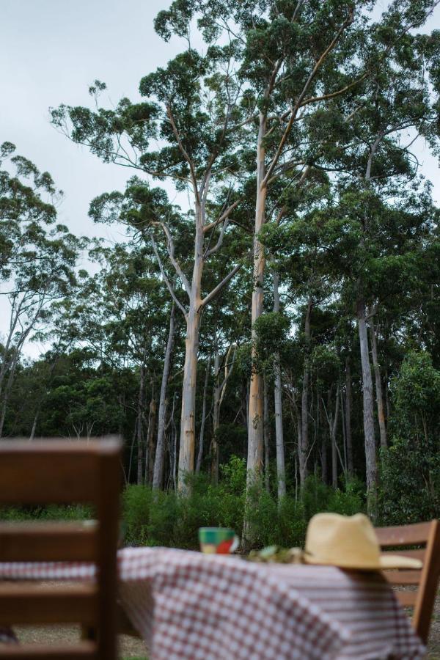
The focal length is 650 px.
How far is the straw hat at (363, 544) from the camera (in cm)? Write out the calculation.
Edges: (304, 559), (421, 561)
Actual span ≈ 25.5 cm
Span in pixels = √((421 - 304)² + (561 - 559)²) = 117 px
Depth = focal length × actual span / span in pixels = 650 × 25.5 / 117 = 141.7 cm
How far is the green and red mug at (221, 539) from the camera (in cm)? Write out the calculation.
Edges: (198, 540), (238, 540)
Actual span ≈ 10.2 cm
Span in pixels = 238 - 198 = 40 px
Depth = focal length × actual span / span in pixels = 650 × 10.2 / 40 = 165.7 cm
